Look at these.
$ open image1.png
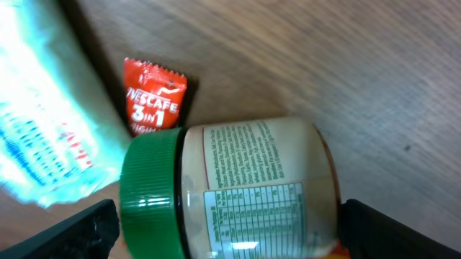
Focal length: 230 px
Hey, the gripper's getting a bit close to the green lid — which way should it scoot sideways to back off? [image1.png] right
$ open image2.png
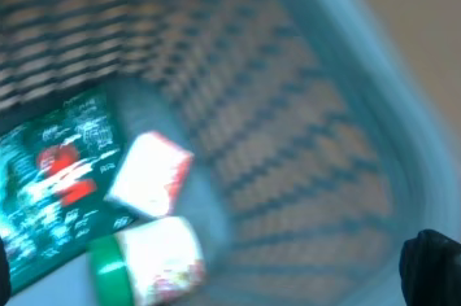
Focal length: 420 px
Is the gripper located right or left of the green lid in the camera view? right
